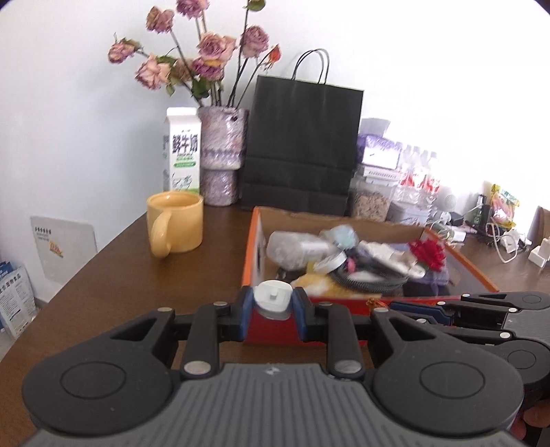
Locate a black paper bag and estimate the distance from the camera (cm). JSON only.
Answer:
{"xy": [303, 148], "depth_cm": 56.9}

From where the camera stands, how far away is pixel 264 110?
0.54m

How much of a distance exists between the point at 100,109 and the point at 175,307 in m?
0.72

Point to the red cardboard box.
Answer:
(255, 247)

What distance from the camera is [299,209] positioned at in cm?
61.7

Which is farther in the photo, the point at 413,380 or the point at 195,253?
the point at 195,253

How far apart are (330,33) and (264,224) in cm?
56.6

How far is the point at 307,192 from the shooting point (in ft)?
1.98

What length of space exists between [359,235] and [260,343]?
0.28 meters

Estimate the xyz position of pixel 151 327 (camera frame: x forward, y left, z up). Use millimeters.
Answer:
(83, 45, -36)

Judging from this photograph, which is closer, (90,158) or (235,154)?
(235,154)

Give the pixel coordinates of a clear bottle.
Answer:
(295, 248)

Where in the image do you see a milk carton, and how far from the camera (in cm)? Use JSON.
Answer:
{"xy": [182, 154], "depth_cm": 51.4}

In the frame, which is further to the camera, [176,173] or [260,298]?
[176,173]

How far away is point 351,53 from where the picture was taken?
0.56 metres

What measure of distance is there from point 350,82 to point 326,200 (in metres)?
0.34

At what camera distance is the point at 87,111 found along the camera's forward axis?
0.61 metres

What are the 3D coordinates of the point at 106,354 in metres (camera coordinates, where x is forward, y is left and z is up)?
(0.055, 0.047, -0.035)

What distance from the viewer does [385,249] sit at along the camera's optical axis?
0.33 meters

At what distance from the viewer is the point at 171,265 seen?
1.168 ft

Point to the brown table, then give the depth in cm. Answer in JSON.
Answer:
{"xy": [120, 274], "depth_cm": 31.2}

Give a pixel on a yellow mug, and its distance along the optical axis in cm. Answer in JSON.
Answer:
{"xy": [175, 227], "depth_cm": 36.9}

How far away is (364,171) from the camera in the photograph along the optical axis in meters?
0.54
